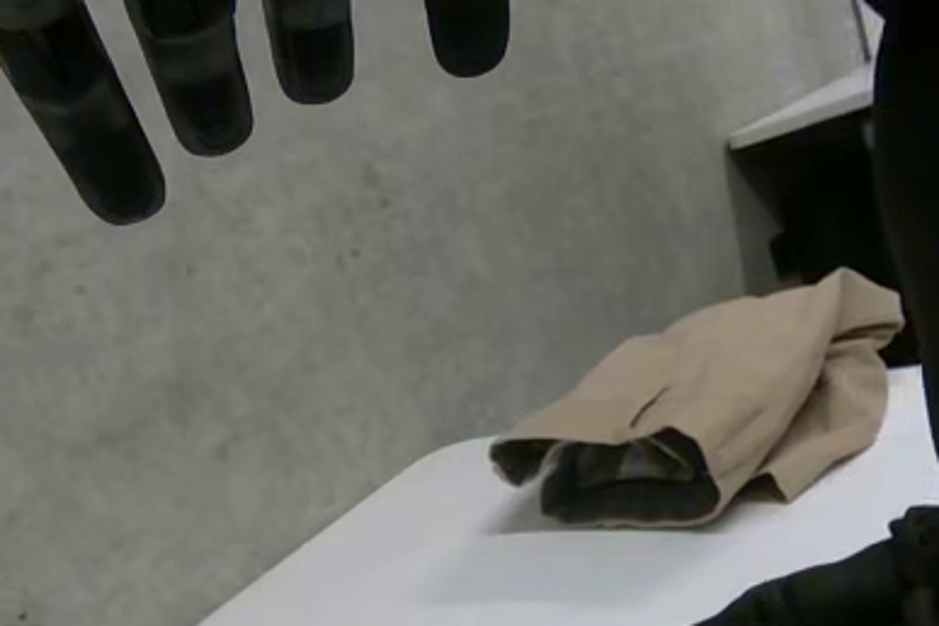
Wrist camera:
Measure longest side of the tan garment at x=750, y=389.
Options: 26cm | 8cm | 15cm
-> 26cm
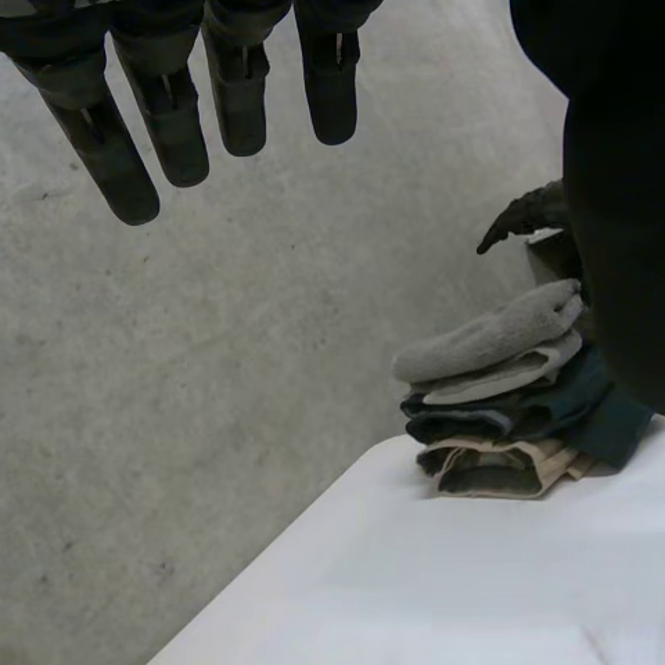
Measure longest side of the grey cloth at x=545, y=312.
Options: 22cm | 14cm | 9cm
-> 22cm
